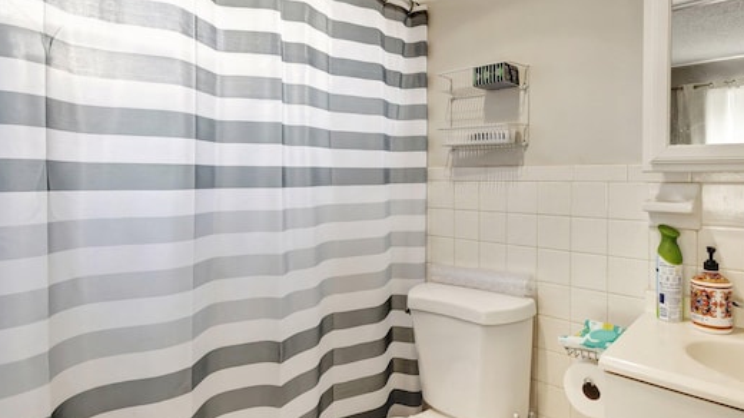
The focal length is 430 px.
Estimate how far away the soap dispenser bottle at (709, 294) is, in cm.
108.1
